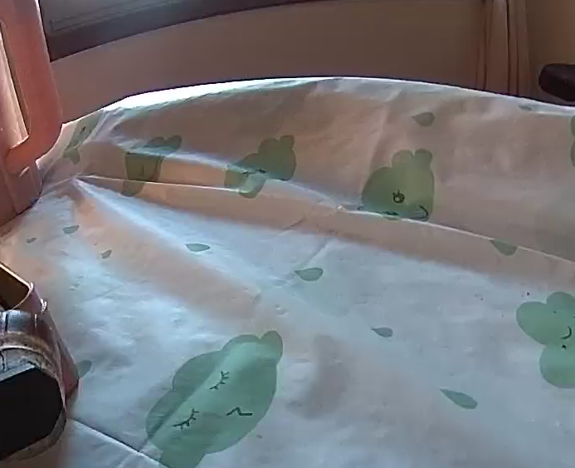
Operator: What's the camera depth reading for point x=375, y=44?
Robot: Point x=375, y=44 lies at roughly 1711 mm from the camera.
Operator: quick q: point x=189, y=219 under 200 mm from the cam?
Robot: No.
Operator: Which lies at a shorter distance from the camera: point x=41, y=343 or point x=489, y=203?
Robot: Between point x=41, y=343 and point x=489, y=203, the lens is nearest to point x=41, y=343.
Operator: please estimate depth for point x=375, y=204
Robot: The z-distance from the camera to point x=375, y=204 is 299 mm.
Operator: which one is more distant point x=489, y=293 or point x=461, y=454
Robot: Of the two, point x=489, y=293 and point x=461, y=454, the farther is point x=489, y=293.
